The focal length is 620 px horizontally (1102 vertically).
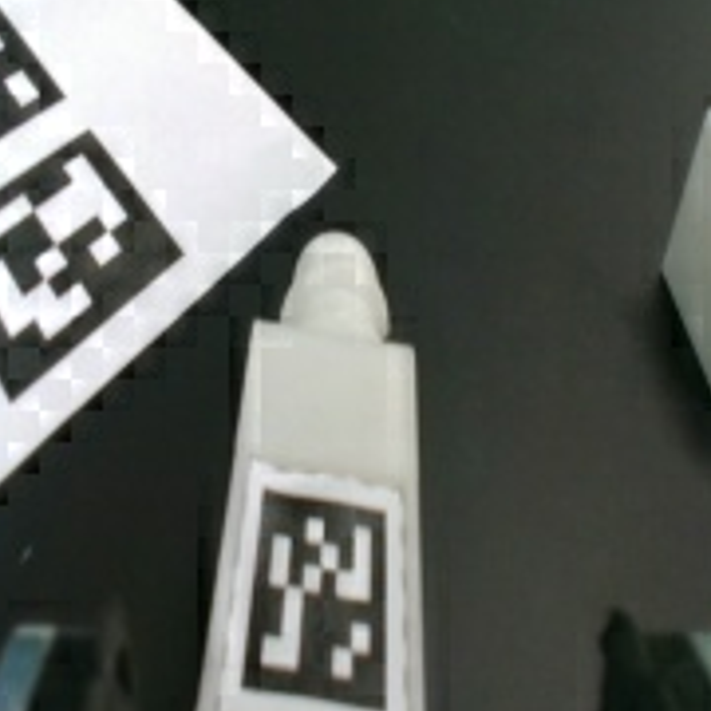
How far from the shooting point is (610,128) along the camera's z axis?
218 mm

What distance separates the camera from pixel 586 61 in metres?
0.239

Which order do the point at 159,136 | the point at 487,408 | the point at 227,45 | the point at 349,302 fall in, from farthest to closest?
the point at 227,45 → the point at 159,136 → the point at 487,408 → the point at 349,302

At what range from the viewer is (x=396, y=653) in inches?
3.43

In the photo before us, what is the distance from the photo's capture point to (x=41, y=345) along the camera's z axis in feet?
0.488

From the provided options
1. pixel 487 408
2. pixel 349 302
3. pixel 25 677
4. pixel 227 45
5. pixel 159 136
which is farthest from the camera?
pixel 227 45

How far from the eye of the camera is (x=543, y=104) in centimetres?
22.2

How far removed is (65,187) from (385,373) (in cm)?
11.4

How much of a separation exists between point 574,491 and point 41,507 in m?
0.117

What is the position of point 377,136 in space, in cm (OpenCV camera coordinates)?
(0.7, -4.0, 20.4)

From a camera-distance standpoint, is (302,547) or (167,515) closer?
(302,547)

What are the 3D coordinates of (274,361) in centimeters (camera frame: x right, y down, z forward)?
(-1.4, 0.1, 11.0)

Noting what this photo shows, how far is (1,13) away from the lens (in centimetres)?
21.7

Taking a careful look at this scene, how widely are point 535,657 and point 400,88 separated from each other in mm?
128

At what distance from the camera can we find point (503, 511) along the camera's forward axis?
14.0cm

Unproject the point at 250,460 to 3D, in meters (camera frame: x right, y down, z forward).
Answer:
(-0.017, 0.009, 0.100)

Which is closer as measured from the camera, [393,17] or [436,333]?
[436,333]

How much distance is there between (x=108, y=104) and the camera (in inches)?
7.79

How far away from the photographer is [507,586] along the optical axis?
0.132 m

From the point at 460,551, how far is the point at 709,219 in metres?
0.086

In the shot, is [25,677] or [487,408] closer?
[25,677]

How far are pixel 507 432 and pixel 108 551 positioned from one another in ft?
0.298

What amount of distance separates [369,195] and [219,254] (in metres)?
0.047
